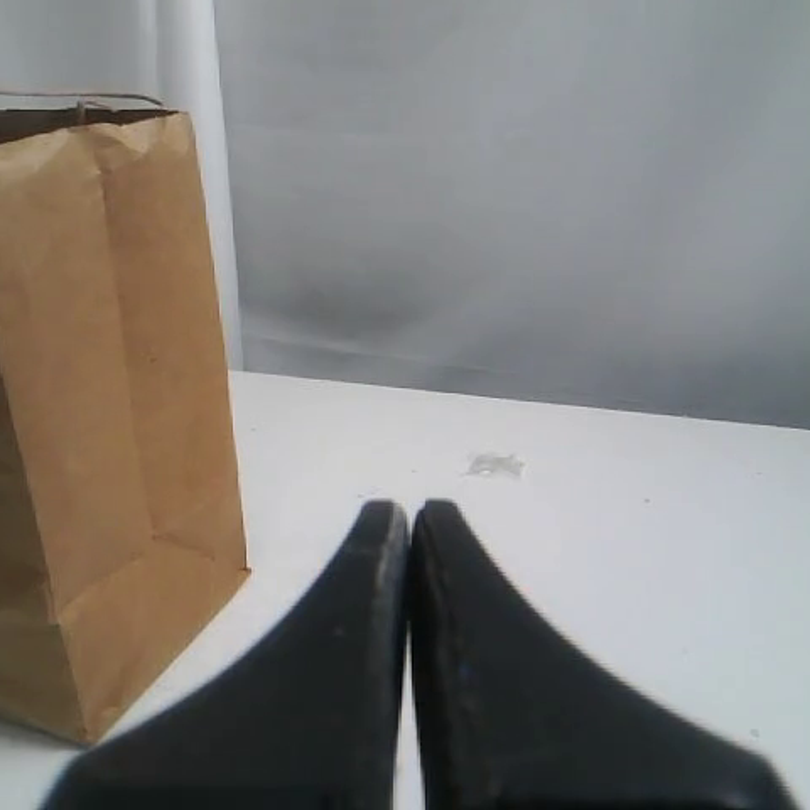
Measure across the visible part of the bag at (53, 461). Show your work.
True size ≈ 31.0 cm
Edge pixels: (53, 733), (54, 110)
Size in the image = √((54 − 53)² + (733 − 110)²) = 623 px
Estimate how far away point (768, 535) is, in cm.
53.3
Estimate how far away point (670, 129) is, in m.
0.718
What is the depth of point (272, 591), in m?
0.494
